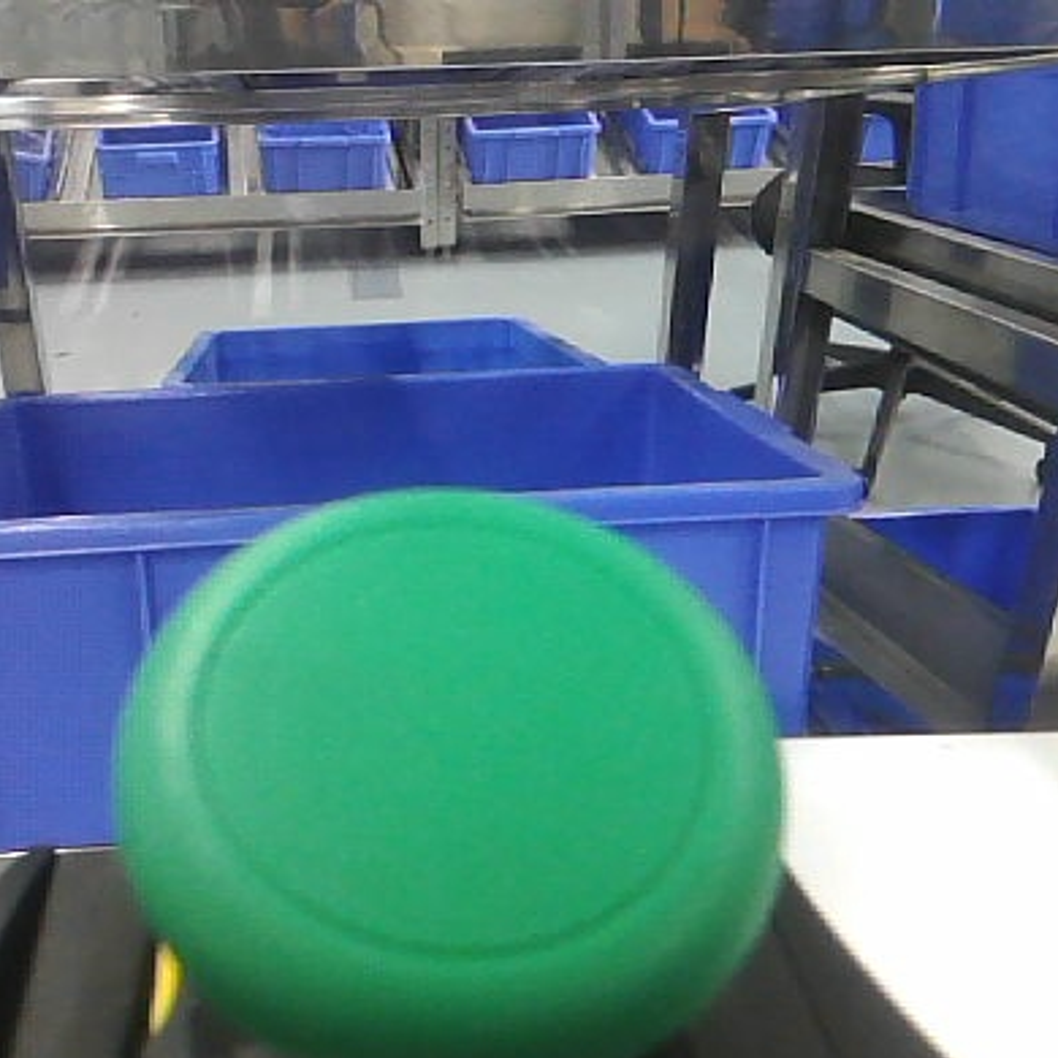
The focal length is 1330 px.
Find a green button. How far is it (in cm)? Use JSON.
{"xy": [451, 788], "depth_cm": 7.7}
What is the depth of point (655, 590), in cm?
8.6
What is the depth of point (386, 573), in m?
0.086
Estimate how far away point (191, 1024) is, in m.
0.094
